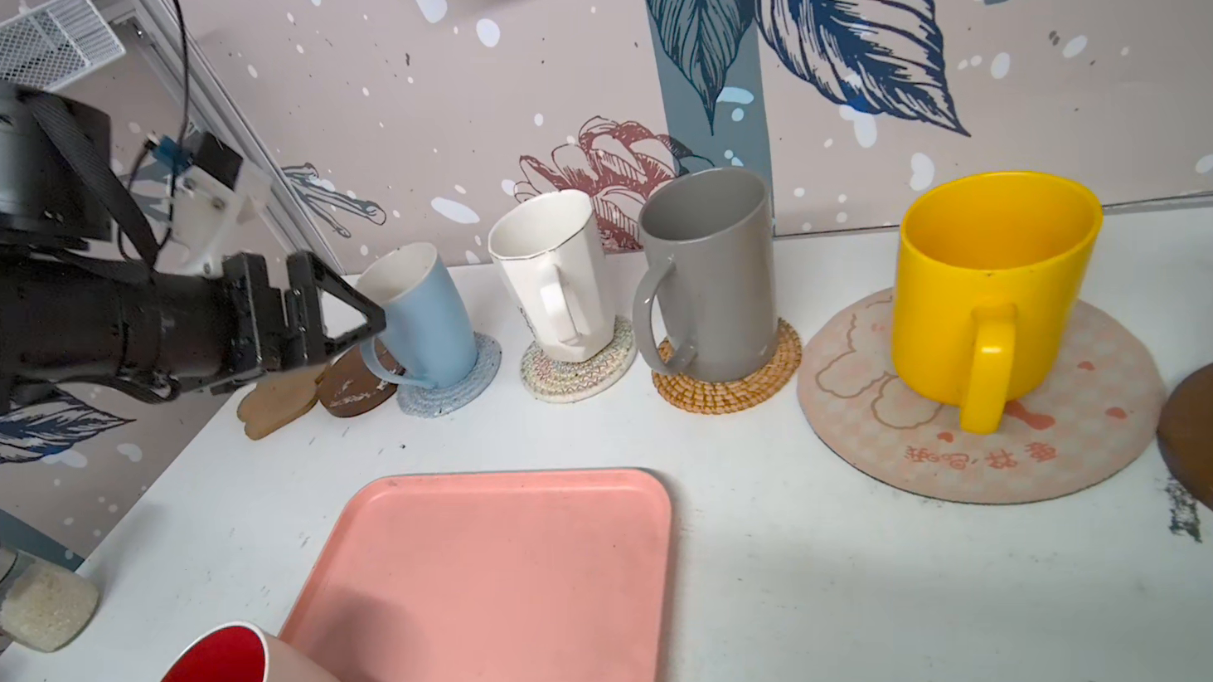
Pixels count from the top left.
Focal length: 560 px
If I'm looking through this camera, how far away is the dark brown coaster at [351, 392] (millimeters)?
Maybe 572 mm.
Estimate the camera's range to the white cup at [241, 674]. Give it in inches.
Estimated at 12.9 in.
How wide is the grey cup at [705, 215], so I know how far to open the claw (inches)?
Close to 3.3 in.
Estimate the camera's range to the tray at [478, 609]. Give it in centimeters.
Around 36.2 cm.
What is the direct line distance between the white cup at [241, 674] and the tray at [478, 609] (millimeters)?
I get 142 mm.
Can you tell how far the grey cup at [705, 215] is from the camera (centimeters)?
I'd estimate 38.3 cm.
